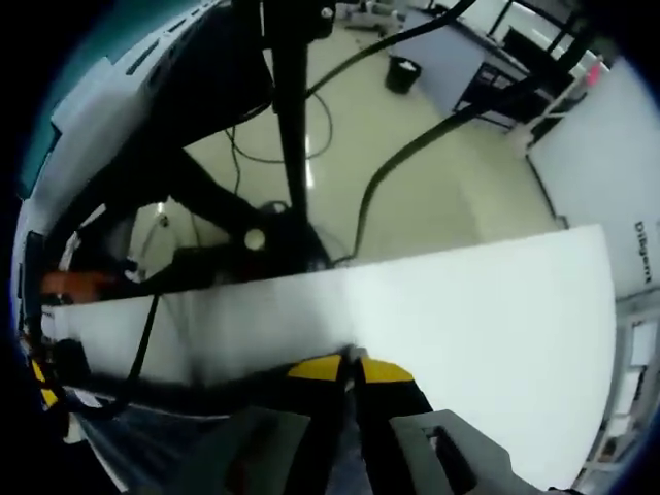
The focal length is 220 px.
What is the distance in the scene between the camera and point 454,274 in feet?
0.54

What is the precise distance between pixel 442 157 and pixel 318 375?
1.54 m

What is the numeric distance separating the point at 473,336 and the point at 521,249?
0.407 ft

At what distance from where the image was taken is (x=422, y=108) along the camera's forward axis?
1.37 m

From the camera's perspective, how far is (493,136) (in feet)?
4.85

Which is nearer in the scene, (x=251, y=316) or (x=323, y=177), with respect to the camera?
(x=251, y=316)

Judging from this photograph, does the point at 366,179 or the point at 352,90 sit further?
the point at 352,90

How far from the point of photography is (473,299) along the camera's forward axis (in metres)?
0.16

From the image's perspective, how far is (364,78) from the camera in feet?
4.57

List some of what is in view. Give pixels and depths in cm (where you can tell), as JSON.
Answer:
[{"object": "black stand", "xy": [283, 113]}, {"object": "floor", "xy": [402, 113], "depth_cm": 131.0}, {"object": "white table", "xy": [463, 331], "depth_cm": 15.4}]

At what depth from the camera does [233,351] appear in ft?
0.42

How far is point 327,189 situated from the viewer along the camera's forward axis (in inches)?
42.12

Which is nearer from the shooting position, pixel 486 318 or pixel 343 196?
pixel 486 318

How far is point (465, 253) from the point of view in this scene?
17.4 cm

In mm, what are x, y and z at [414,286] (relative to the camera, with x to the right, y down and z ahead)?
(53, 21, 158)

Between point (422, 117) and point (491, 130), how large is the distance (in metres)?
0.86

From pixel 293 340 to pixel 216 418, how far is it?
0.298 ft

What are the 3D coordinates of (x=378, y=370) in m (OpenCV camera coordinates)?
(0.017, 0.052, 0.092)
